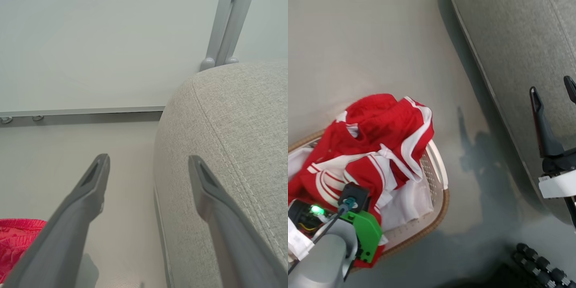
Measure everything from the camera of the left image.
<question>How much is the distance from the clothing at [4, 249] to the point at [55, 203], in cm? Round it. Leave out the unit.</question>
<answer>22</answer>
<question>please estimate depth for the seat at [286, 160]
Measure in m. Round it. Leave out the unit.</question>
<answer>0.16</answer>
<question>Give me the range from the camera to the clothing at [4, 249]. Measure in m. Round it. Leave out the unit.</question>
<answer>0.28</answer>
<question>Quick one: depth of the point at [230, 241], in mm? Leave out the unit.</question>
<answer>64</answer>
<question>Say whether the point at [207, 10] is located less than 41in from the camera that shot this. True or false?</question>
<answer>True.</answer>
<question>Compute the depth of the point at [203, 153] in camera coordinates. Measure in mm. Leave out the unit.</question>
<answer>213</answer>
